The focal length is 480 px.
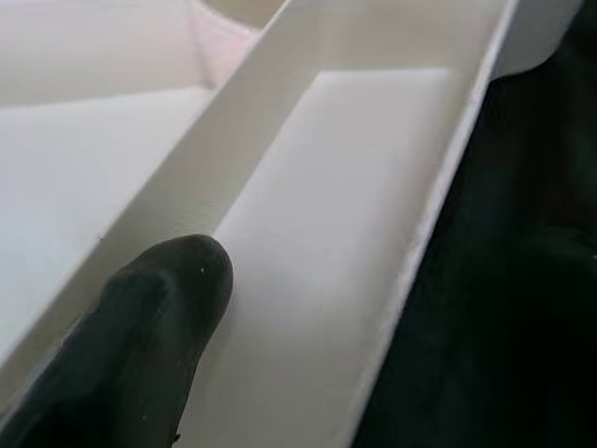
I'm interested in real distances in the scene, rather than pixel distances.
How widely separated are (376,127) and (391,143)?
11mm

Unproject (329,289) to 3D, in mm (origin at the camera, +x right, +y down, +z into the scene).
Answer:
(7, 15, 105)

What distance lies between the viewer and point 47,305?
0.274 feet

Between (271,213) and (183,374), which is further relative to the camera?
(271,213)

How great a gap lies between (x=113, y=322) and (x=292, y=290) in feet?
0.170

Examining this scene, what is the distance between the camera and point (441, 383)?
9.5cm

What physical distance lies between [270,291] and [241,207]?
32 millimetres

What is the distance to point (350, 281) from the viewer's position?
0.341 feet

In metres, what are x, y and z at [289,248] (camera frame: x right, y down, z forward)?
(-0.002, 0.006, 0.123)

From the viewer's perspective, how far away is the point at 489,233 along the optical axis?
112 mm

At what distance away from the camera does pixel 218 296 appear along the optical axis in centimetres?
8.4

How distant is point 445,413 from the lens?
0.295 ft

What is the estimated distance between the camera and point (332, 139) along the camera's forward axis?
151 mm

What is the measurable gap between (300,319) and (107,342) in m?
0.050

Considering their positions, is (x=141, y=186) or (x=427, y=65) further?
(x=427, y=65)

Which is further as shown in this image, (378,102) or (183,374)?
(378,102)

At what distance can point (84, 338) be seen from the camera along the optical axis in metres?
0.062

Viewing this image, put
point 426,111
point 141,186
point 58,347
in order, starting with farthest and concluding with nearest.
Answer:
1. point 426,111
2. point 141,186
3. point 58,347

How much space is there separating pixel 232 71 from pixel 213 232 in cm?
4.2

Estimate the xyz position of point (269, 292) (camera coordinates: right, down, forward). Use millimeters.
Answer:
(-7, 16, 112)

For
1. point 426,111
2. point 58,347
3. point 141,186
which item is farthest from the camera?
point 426,111

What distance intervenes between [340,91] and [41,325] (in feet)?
0.382

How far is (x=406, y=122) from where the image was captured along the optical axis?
141mm
